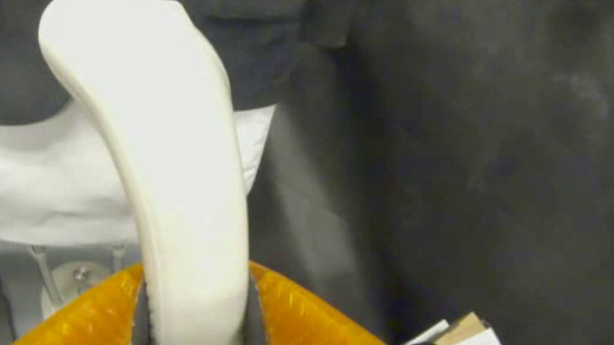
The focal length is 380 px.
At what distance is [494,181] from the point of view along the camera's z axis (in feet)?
1.268

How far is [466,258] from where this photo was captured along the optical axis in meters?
0.405

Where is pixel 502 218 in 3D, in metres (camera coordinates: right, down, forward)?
(0.226, 0.067, 0.386)

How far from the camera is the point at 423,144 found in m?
0.409

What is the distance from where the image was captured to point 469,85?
14.17 inches

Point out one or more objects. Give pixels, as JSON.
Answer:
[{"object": "steamer", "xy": [162, 157]}]

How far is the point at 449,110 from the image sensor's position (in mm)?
381

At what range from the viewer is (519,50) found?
322mm

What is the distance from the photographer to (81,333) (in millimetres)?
80

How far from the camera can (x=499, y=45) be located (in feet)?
1.080
